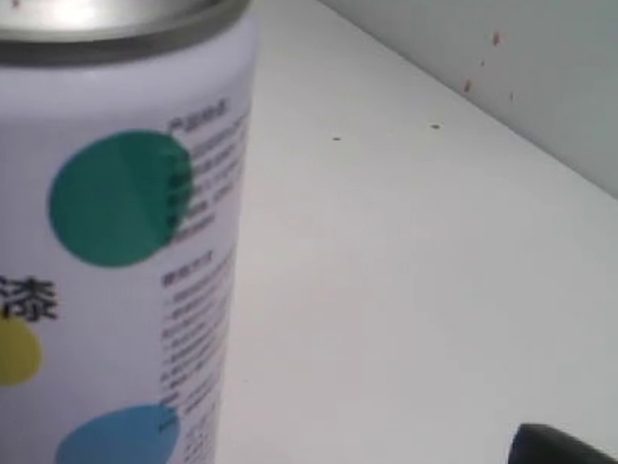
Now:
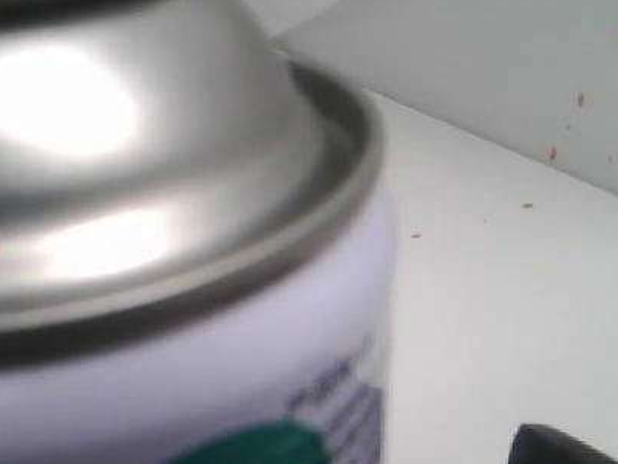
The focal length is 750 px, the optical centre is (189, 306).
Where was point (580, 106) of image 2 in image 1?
[494, 44]
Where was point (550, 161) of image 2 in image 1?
[464, 92]
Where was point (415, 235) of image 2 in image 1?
[336, 138]
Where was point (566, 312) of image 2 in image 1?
[441, 214]
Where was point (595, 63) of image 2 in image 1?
[513, 7]
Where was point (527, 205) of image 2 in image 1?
[434, 126]
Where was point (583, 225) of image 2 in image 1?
[476, 149]
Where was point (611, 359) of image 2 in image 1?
[465, 253]
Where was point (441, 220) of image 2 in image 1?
[361, 129]
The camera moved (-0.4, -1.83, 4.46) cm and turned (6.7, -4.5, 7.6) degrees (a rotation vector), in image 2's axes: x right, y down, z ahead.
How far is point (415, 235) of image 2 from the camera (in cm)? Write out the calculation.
In image 1: (336, 138)
Lens distortion: small
With the camera's turn undone = (336, 138) rotated by (-6.7, 4.5, -7.6) degrees = (377, 204)
Shift in x = 377 - 415 = -38 px
Pixels from centre = 377 - 189 = 188 px
Depth = (focal length × move right - pixels from centre × move ahead) / shift = (750 × (-0.4) - 188 × 4.46) / (-38) = (-300 - 838.48) / (-38) = -1138.48 / (-38) = 30.0 cm
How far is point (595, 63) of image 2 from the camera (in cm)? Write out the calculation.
In image 1: (513, 7)
Lens distortion: small
With the camera's turn undone = (513, 7) rotated by (-6.7, 4.5, -7.6) degrees = (533, 53)
Shift in x = 533 - 595 = -62 px
Pixels from centre = 533 - 189 = 344 px
Depth = (focal length × move right - pixels from centre × move ahead) / shift = (750 × (-0.4) - 344 × 4.46) / (-62) = (-300 - 1534.24) / (-62) = -1834.24 / (-62) = 29.6 cm
